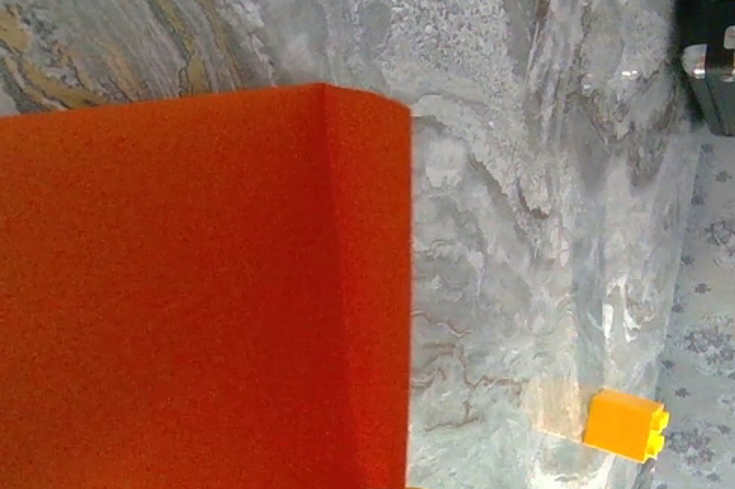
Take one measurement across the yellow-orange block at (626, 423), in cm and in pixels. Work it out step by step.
True size ≈ 3.8 cm
Opposite edges: (619, 455), (633, 396)
Size in pixels = √((633 − 619)² + (455 − 396)²) = 61 px
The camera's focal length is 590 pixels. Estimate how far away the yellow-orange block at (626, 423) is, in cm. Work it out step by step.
Distance = focal length × true size ÷ size in pixels = 590 × 3.8 ÷ 61 = 36.8 cm
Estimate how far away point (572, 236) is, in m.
0.29
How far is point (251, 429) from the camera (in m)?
0.13
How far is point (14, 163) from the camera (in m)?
0.08
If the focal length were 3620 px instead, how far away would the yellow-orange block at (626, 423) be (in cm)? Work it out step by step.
Distance = focal length × true size ÷ size in pixels = 3620 × 3.8 ÷ 61 = 225.5 cm
